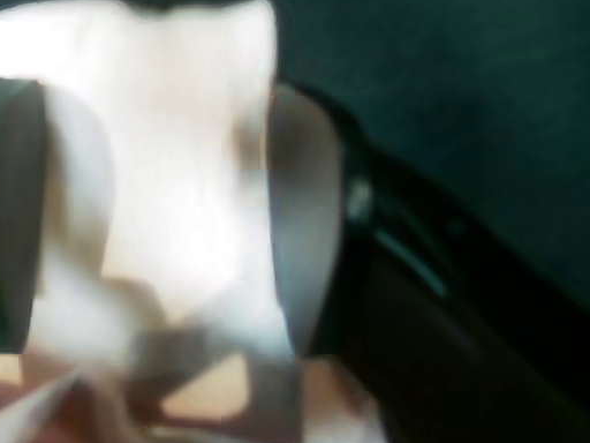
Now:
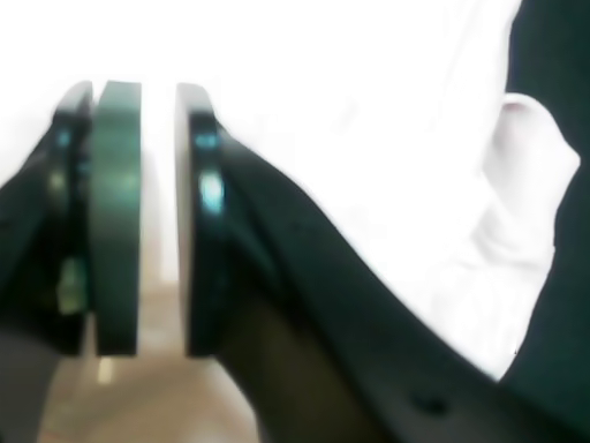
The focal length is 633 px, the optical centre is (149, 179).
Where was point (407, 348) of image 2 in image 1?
on the gripper
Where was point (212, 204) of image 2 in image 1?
moved
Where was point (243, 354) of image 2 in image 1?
on the gripper
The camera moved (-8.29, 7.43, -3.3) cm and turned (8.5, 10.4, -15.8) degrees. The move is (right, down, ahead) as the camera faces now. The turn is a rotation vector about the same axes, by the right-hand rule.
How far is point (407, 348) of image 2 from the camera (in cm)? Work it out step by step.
Match in image 1: it moves with the camera, so can't triangulate
Depth ~ 6.5 cm
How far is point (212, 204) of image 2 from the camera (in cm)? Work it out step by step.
Match in image 1: it moved, so can't triangulate
Depth ~ 8.9 cm
